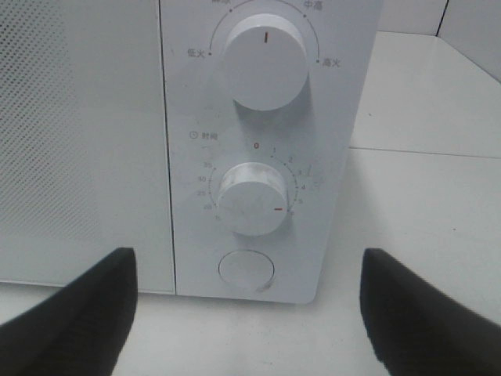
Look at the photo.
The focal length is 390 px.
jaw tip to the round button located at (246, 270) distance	13.4 cm
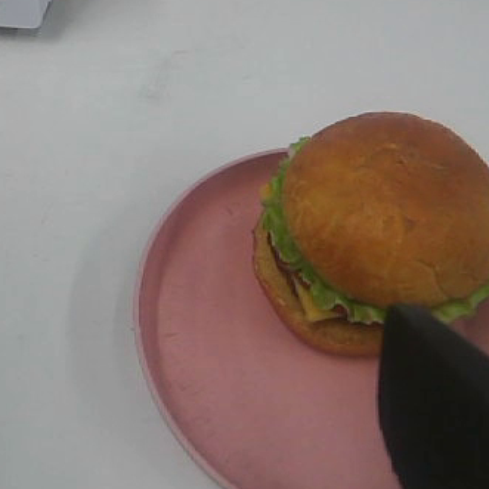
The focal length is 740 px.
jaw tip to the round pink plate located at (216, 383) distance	25.6 cm
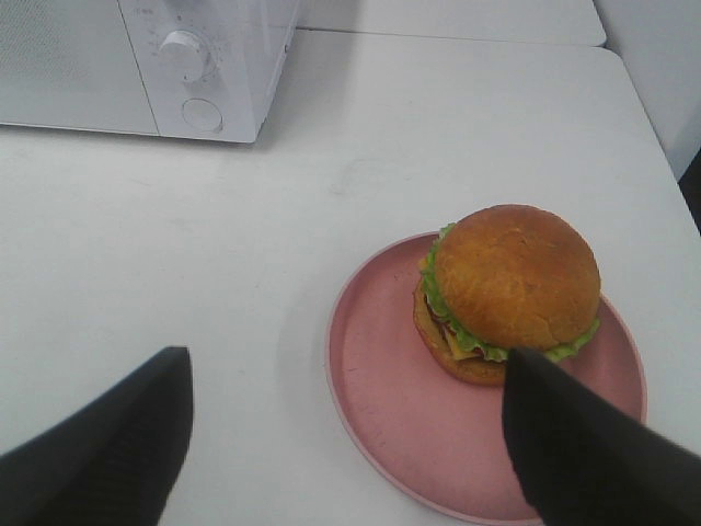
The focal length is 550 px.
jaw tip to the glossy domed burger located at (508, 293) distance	21.4 cm
